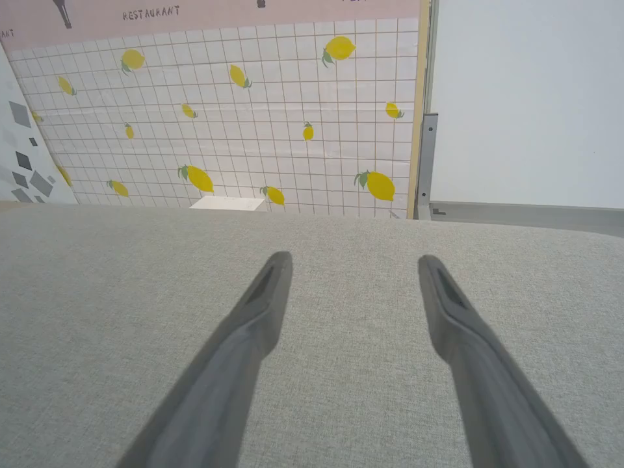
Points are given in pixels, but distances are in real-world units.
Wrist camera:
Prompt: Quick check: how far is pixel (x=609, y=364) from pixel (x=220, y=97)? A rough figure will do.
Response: It's about 976 mm.

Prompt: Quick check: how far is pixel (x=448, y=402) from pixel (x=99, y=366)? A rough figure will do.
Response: It's about 263 mm.

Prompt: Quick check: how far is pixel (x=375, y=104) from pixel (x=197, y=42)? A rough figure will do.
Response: It's about 493 mm.

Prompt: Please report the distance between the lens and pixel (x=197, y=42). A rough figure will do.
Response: Its depth is about 855 mm.

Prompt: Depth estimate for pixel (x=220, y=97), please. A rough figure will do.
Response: About 918 mm from the camera.

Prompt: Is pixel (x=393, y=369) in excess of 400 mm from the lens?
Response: no

